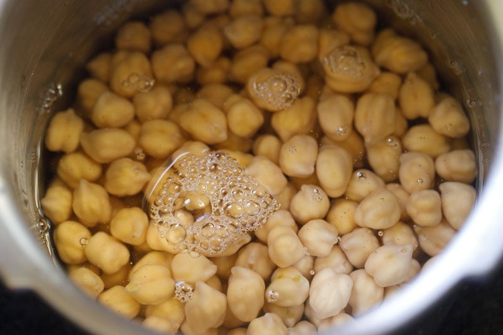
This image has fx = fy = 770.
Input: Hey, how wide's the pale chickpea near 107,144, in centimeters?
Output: 0.8 centimetres
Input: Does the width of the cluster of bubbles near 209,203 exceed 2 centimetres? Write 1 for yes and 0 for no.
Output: 1
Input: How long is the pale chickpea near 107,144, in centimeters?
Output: 1.3 centimetres
